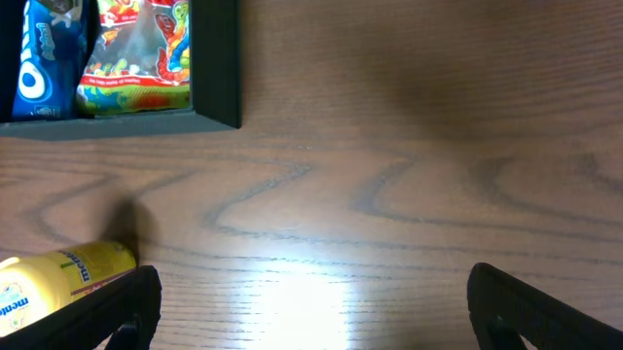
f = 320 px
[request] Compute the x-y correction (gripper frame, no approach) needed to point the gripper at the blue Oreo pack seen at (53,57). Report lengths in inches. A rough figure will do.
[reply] 9 inches to the left, then 2 inches up.
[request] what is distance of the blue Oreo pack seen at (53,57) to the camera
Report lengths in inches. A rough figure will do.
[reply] 10 inches.
